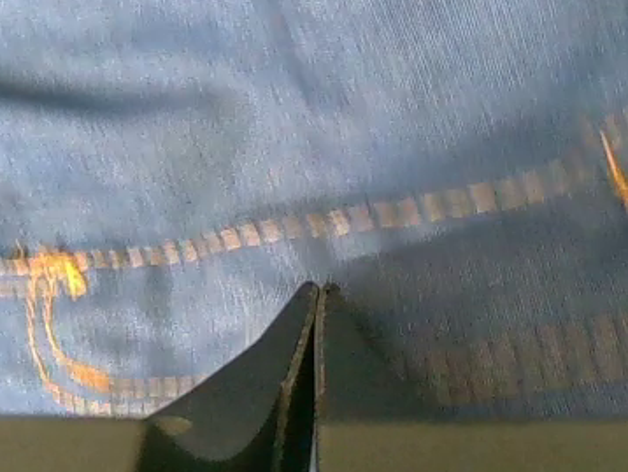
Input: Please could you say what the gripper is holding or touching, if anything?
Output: Possibly touching the blue fabric; contact is unclear
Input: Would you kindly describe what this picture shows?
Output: A close-up view shows blue denim-like fabric with orange and tan stitching, with the dark, pointed tips of a gripper in front of it at the bottom.
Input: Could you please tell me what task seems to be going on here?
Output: The robot or hand-held gripper seems to be handling or reaching for a piece of fabric.
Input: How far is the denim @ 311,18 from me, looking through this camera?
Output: Approx. 13.5 centimeters.
